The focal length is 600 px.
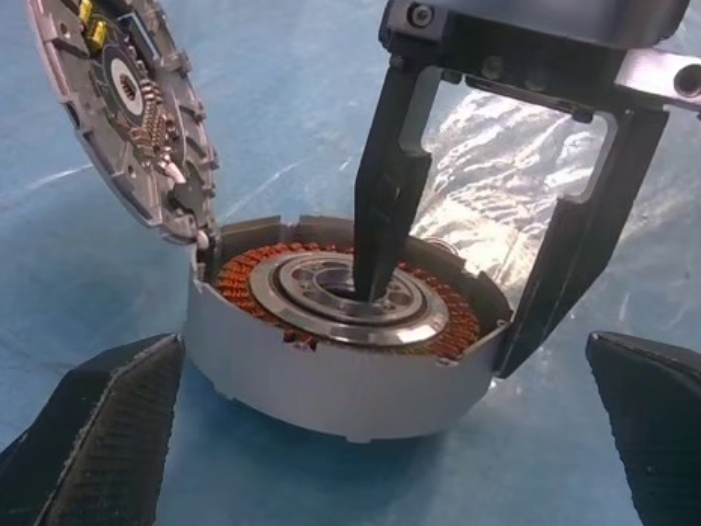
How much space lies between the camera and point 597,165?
148 mm

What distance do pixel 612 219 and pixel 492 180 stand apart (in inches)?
6.23

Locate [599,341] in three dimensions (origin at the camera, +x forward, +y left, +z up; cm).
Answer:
(10.1, -4.2, -1.3)

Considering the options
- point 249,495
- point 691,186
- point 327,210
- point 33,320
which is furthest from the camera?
point 691,186

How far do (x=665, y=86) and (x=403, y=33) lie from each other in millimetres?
59

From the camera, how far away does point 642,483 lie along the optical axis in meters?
0.09

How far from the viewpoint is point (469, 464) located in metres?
0.16

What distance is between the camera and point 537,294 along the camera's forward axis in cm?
14.9

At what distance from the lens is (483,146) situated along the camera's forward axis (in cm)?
31.8

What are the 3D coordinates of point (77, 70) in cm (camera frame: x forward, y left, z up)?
(12.8, 6.0, 4.2)

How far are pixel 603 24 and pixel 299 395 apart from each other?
10.0 centimetres

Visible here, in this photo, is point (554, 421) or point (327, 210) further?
point (327, 210)

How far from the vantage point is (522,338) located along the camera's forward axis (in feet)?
0.51

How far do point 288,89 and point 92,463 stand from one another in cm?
27.2

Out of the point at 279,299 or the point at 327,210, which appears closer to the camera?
the point at 279,299

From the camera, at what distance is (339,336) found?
0.494 ft

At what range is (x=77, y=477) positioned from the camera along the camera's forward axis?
0.06 metres

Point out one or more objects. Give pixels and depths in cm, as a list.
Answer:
- motor housing (335, 385): 14.0 cm
- ribbed lid (116, 86): 14.8 cm
